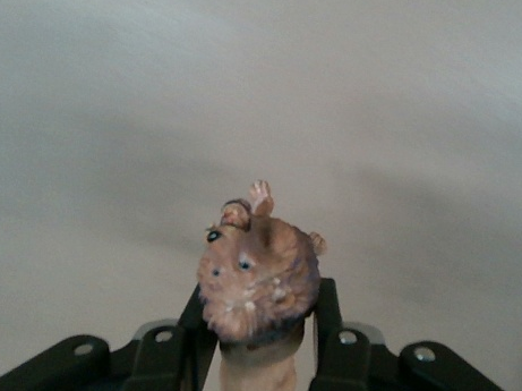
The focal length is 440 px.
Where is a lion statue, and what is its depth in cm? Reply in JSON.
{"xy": [257, 278], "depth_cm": 11.5}
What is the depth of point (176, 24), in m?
0.275
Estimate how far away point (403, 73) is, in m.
0.269
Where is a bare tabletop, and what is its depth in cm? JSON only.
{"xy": [290, 48], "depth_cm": 27.2}
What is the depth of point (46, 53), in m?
0.285
